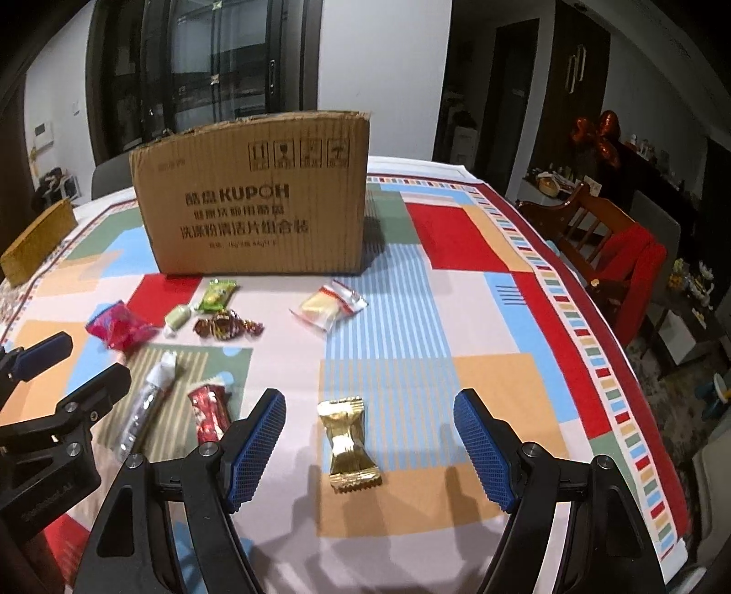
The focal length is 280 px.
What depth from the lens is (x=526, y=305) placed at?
0.27 metres

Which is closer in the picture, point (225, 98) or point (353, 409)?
point (353, 409)

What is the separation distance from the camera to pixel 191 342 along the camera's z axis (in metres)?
0.21

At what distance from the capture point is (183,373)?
0.19 metres

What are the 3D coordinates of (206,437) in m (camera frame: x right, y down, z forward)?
(-0.100, 0.075, 0.139)

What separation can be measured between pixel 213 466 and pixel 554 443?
216 mm

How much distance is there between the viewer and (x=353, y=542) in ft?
0.39

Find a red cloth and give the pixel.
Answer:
[627, 268]

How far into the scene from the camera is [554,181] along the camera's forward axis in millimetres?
1688

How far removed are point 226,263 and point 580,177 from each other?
2.87 metres

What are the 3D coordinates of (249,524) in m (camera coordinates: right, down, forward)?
(-0.071, 0.123, 0.120)

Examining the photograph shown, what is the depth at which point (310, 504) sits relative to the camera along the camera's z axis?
0.14 meters

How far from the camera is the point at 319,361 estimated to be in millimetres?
208

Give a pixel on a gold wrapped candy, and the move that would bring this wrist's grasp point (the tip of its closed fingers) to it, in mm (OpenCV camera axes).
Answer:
[350,446], offset (-13, 42, 27)

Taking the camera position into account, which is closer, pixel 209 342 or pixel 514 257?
pixel 209 342

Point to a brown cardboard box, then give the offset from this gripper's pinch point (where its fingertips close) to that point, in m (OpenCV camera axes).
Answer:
(256,201), offset (-0.097, -0.133, 0.083)

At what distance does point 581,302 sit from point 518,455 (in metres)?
0.31

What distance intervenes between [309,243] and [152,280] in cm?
20.7

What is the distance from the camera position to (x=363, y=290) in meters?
0.27

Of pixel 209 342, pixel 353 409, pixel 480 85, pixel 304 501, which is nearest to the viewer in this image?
pixel 304 501
